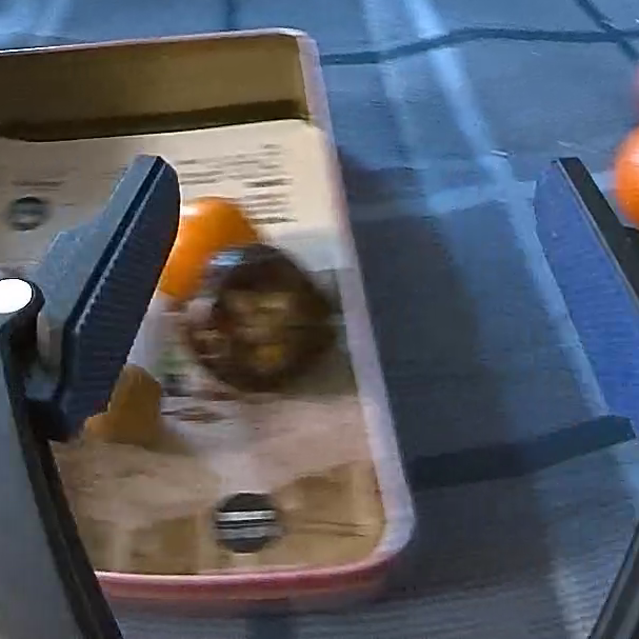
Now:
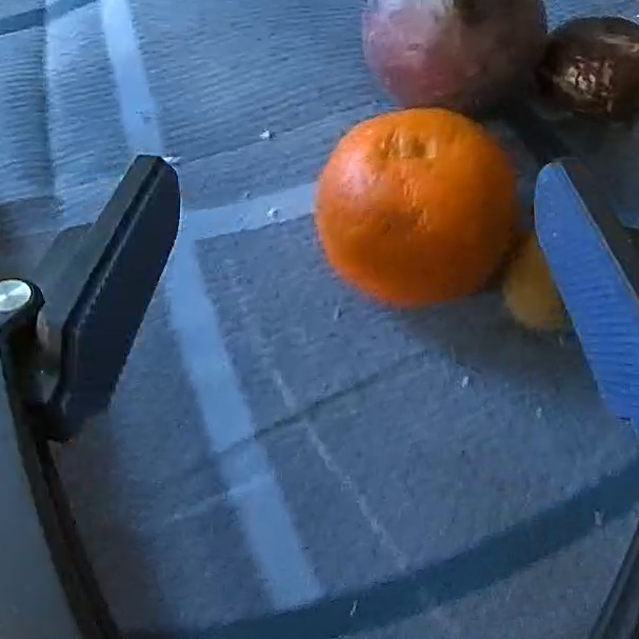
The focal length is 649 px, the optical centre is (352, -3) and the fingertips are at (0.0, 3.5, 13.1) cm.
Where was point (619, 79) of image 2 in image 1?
out of view
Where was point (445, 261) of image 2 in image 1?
out of view
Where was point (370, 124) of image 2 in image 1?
out of view
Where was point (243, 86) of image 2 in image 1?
[548, 115]
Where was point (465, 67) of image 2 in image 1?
out of view
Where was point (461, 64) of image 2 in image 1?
out of view
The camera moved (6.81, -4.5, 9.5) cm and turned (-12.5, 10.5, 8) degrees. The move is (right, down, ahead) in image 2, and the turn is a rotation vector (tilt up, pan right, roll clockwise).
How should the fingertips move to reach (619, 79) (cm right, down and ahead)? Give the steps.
Match in image 1: out of view, so can't triangulate
Depth by eye ≈ 16.7 cm
Right of the camera ≈ 7.4 cm
Down from the camera ≈ 2.3 cm
Offset = (right, down, depth) - fingertips = (7.4, 2.3, 16.7) - (0.0, 3.5, 13.1) = (7.4, -1.2, 3.6) cm
Would closing now pinch that exact spot? no
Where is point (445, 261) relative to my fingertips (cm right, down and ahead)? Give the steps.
Match in image 1: out of view, so can't triangulate
Depth by eye ≈ 12.6 cm
Right of the camera ≈ 1.9 cm
Down from the camera ≈ 5.5 cm
Offset = (right, down, depth) - fingertips = (1.9, 5.5, 12.6) - (0.0, 3.5, 13.1) = (1.9, 2.0, -0.5) cm
Would closing now pinch that exact spot? no
